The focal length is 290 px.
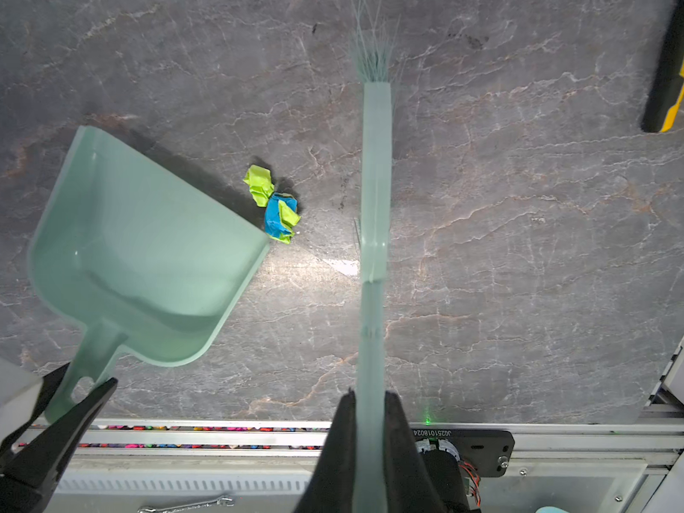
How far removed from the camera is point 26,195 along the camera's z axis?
0.26 metres

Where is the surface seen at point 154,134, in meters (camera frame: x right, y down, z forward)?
(-0.139, -0.086, 0.228)

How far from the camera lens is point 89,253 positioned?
255mm

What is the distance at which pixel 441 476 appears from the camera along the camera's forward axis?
0.30 metres

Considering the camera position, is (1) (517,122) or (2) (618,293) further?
(2) (618,293)

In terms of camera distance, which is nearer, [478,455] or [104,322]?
[104,322]

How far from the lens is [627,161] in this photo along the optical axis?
0.21m

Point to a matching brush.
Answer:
[376, 178]

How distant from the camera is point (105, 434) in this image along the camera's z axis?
375 millimetres

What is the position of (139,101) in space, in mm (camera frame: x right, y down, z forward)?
(-145, -105, 219)

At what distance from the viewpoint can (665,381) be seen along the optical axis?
1.121 feet

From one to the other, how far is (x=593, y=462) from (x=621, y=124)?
38.7cm

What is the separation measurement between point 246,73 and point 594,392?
1.470ft

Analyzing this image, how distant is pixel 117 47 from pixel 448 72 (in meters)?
0.23

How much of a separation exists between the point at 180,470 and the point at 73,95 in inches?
15.72

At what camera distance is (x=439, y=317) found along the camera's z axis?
0.904 ft

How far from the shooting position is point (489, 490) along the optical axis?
376 mm
